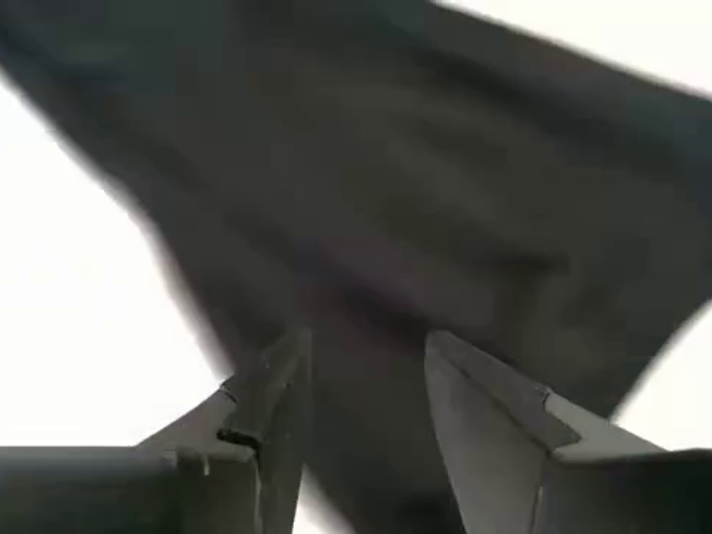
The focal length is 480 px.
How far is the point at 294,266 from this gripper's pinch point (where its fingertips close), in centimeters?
11.6

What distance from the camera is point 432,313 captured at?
0.224 metres

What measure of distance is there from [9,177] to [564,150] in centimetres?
27.7

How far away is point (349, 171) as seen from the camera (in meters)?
0.242

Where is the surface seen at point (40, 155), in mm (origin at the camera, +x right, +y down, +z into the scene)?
(-147, -52, 211)

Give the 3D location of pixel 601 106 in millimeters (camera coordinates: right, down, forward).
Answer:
(133, -88, 272)

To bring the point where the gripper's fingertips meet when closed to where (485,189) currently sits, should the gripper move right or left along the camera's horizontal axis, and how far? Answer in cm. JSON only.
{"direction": "right", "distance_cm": 6.5}

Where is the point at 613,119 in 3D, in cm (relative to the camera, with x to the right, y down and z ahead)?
(13.9, -8.0, 27.2)

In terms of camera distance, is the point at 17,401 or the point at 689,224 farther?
the point at 689,224

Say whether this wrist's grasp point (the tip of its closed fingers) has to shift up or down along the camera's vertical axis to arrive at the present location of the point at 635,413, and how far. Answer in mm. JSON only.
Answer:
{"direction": "down", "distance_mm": 50}

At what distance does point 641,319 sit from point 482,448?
0.217 metres

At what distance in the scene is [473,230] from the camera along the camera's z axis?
0.797 feet

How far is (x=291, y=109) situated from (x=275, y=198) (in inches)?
2.06

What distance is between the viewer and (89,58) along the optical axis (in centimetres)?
23.0

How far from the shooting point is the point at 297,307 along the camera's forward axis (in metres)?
0.215

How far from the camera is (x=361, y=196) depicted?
23.9 centimetres

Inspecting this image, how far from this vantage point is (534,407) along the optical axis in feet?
0.233

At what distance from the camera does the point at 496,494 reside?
7.4cm

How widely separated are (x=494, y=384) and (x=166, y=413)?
149 mm

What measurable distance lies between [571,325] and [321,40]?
0.647ft

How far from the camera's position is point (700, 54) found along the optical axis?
364 millimetres

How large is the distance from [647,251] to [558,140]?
7.5 centimetres

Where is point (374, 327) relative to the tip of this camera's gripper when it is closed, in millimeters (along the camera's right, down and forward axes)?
(6, 8, 108)
